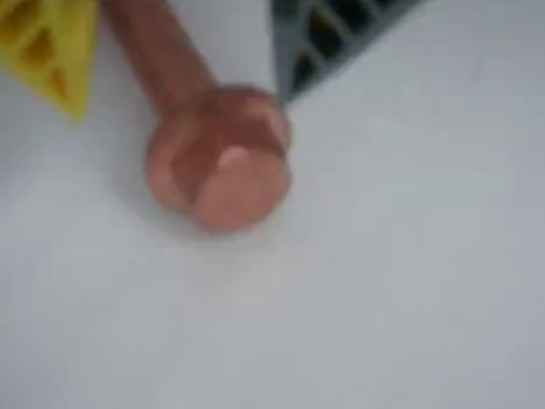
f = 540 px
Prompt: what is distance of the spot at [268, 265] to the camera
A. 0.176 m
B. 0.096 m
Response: A

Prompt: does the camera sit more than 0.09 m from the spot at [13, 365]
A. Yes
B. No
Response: A

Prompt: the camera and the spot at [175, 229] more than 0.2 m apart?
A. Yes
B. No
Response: B

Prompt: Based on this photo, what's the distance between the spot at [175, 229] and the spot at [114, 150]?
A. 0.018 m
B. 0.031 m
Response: B

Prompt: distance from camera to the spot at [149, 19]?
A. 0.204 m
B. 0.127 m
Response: B

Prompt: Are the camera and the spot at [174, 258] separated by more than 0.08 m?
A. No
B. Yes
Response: B

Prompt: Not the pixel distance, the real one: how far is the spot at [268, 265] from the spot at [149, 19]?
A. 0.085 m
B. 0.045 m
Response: A

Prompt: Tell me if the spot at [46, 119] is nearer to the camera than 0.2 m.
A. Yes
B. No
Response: A

